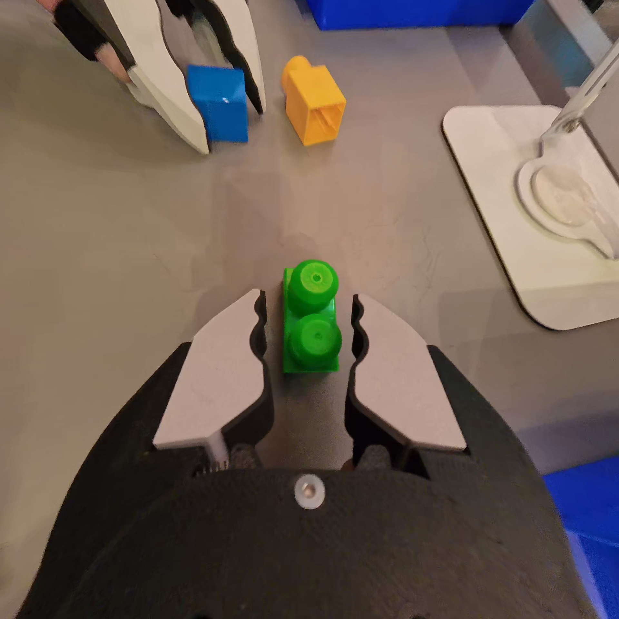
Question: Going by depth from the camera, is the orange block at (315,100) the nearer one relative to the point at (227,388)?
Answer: No

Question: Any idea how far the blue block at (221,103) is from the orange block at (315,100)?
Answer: 2.6 inches

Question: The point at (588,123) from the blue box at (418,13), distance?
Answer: 8.7 inches

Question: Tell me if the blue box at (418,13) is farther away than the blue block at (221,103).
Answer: Yes

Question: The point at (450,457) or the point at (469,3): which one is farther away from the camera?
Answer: The point at (469,3)

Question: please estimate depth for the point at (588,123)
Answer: 11.4 inches

